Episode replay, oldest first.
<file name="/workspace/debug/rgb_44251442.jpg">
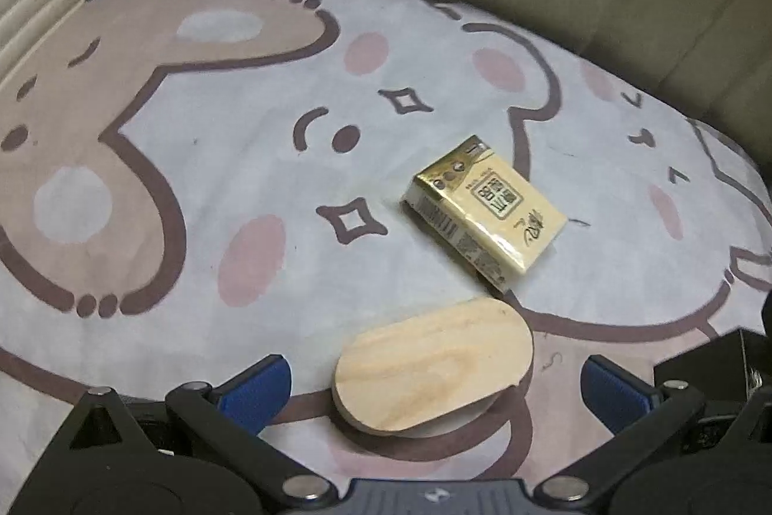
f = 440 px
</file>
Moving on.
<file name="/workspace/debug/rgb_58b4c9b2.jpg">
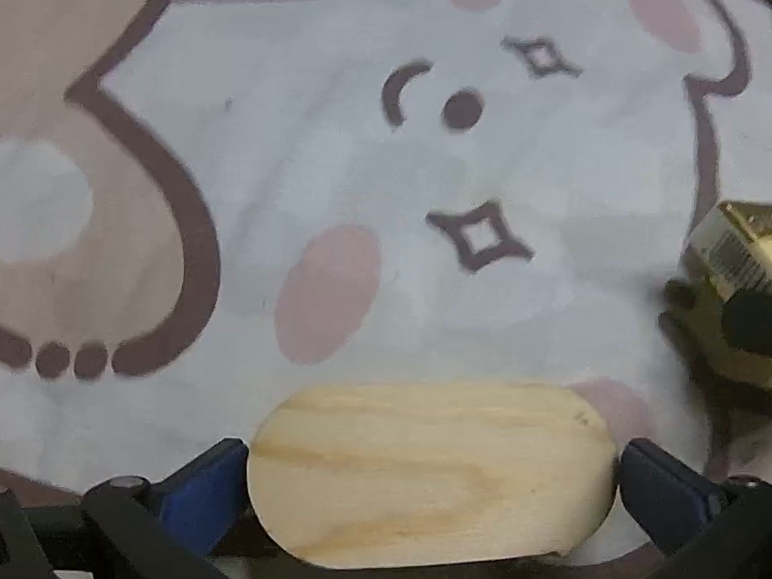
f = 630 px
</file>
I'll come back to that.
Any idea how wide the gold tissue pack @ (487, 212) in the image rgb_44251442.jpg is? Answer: about 7.4 cm
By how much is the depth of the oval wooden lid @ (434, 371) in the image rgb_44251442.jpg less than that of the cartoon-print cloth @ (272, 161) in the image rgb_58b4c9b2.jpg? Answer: 2.9 cm
